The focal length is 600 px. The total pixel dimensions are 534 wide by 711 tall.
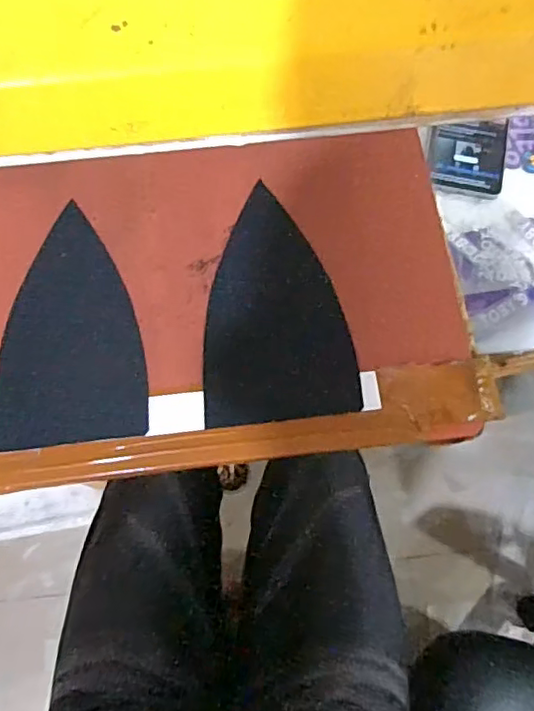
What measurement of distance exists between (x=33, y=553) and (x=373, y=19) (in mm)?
1324

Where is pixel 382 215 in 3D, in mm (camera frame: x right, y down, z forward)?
(81, -103, 426)

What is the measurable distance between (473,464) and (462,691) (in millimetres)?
521

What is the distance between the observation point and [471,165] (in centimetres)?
58.6

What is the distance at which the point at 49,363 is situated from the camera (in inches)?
15.81

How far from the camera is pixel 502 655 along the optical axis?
2.769 ft

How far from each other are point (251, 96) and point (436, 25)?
0.052 meters

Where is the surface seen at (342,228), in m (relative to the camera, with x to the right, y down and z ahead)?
(0.052, -0.093, 0.420)

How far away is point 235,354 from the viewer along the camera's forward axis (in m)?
0.400

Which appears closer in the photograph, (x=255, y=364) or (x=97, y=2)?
(x=97, y=2)

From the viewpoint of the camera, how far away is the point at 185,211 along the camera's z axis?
0.425 m

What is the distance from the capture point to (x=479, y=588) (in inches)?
47.33

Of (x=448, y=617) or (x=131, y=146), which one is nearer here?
(x=131, y=146)

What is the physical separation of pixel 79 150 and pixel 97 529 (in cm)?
60.5

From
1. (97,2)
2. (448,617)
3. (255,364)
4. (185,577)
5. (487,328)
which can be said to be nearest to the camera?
(97,2)

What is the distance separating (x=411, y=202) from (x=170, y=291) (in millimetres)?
184

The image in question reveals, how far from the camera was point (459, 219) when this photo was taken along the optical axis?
57.9cm

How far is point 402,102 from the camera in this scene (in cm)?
16.4

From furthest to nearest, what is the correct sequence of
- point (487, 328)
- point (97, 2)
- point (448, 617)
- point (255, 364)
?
point (448, 617) > point (487, 328) > point (255, 364) > point (97, 2)

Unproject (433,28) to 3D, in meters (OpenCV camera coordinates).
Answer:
(0.044, -0.088, 0.155)

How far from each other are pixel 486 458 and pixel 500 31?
1220 millimetres

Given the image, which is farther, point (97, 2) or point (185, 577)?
point (185, 577)

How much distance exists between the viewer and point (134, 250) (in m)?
0.418
